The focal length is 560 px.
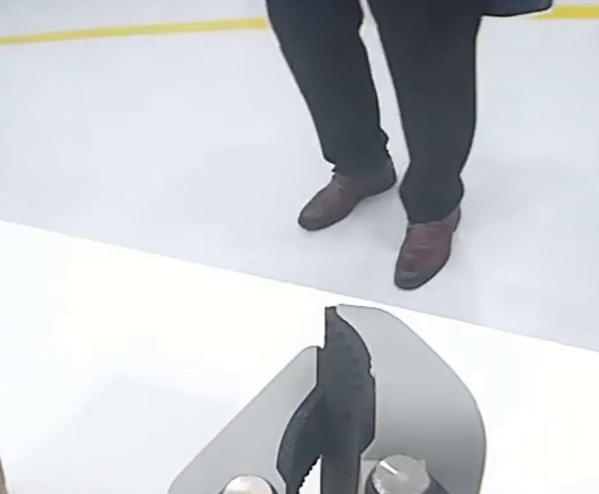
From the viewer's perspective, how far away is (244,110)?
1948 millimetres

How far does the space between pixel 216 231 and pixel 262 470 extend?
4.817ft

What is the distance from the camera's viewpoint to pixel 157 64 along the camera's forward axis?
2410 millimetres

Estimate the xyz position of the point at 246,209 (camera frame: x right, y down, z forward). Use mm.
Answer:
(-151, -94, 1564)

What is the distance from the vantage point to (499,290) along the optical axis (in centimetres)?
112.5

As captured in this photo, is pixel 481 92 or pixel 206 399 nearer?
pixel 206 399

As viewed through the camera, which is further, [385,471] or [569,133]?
[569,133]

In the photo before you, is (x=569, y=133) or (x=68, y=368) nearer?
(x=68, y=368)

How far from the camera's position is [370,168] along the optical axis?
1352mm

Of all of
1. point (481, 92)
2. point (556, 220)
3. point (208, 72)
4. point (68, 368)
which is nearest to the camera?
point (68, 368)

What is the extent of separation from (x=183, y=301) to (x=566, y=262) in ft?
2.990

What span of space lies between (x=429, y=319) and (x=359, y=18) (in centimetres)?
89.9

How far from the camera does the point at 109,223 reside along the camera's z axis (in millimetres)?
1722

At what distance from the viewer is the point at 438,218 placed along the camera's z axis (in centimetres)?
120.3

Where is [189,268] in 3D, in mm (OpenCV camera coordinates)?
(-99, 20, 504)

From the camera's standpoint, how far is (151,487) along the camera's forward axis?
0.356 m

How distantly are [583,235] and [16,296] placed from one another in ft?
3.483

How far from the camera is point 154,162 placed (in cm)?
188.0

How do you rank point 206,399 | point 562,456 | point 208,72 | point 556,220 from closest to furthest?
point 562,456
point 206,399
point 556,220
point 208,72

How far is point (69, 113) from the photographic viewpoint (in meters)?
2.335

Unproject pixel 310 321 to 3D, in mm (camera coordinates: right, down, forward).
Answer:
(4, 56, 415)

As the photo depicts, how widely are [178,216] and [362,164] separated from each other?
1.925ft

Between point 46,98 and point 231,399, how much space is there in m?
2.467
